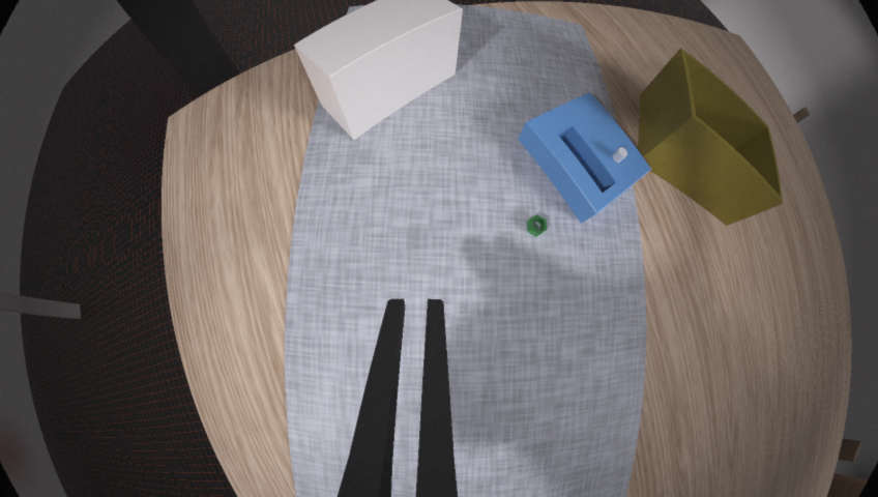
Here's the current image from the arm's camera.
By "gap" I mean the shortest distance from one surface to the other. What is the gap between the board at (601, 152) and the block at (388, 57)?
~2.4 inches

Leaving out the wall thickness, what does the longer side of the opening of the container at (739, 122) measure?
~3.9 inches

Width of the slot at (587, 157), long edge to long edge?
~0.5 inches

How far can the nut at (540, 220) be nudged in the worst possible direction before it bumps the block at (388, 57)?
~3.9 inches

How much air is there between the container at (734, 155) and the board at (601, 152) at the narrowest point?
~0.5 inches

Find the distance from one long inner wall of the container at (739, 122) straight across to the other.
~2.6 inches

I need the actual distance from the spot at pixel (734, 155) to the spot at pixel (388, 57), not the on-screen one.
~8.0 inches

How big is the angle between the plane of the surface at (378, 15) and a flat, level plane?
~0 degrees

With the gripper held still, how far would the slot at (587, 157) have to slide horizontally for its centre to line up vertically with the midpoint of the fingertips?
~4.6 inches

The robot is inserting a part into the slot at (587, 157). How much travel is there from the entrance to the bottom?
~0.5 inches

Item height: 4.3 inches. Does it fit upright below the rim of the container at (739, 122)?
No

